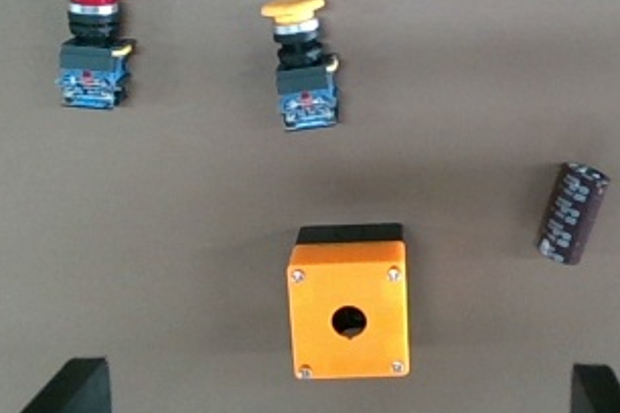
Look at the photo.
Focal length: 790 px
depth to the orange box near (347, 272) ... 18.8 inches
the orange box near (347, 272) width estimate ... 2.8 inches
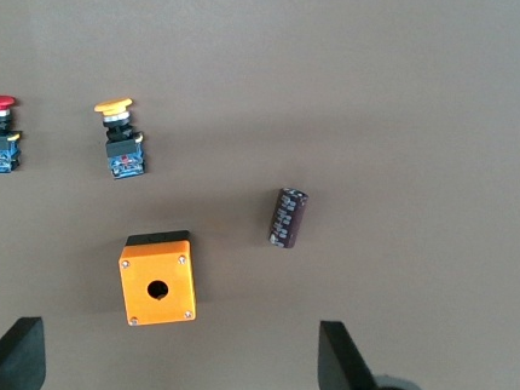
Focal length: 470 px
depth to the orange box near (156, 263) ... 19.0 inches
